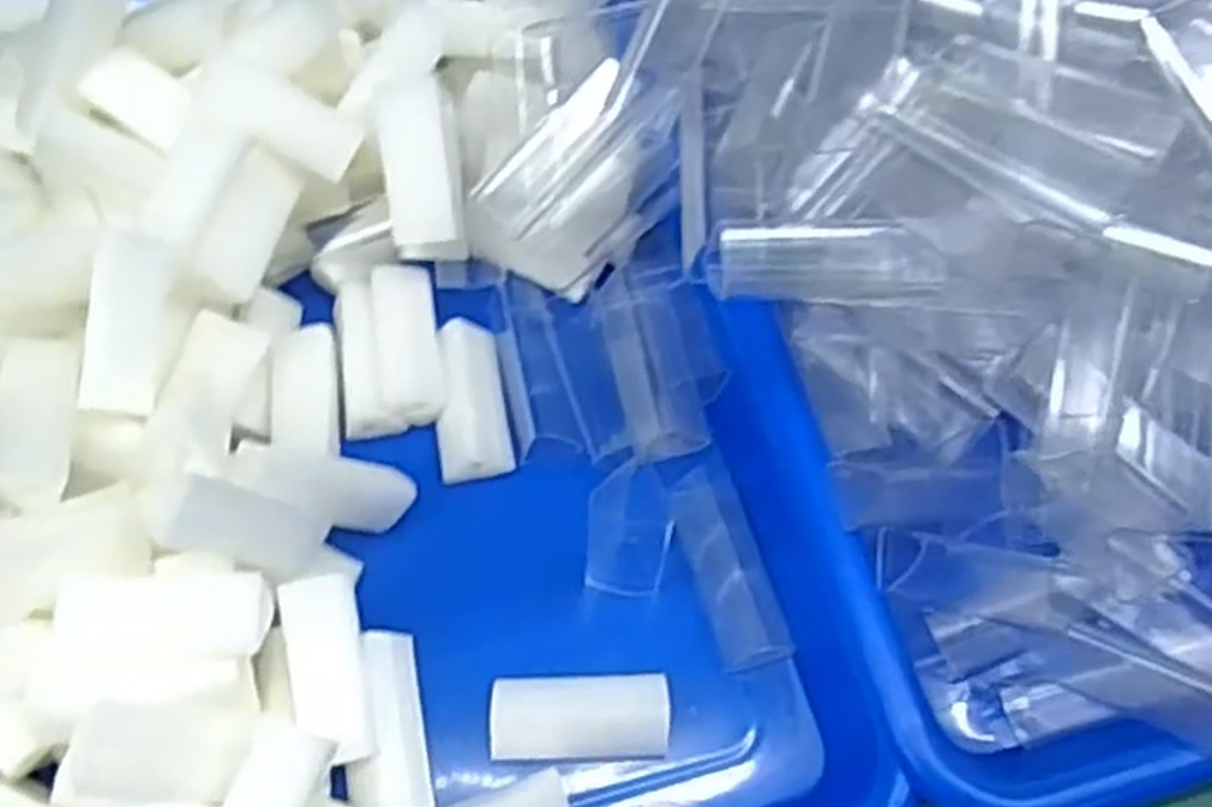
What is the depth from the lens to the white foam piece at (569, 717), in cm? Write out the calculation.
Edges: (489, 722), (671, 715)
True size across the line of sight ≈ 4.7 cm
Apparent size = sqrt((671 - 489)^2 + (722 - 715)^2) = 182 px
Focal length ≈ 1130 px
Distance from the camera = focal length * true size / apparent size = 1130 * 4.7 / 182 = 29.2 cm
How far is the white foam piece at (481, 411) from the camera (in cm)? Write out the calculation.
Edges: (459, 318), (480, 480)
True size across the line of sight ≈ 4.8 cm
Apparent size = sqrt((480 - 459)^2 + (480 - 318)^2) = 163 px
Distance from the camera = focal length * true size / apparent size = 1130 * 4.8 / 163 = 33.3 cm
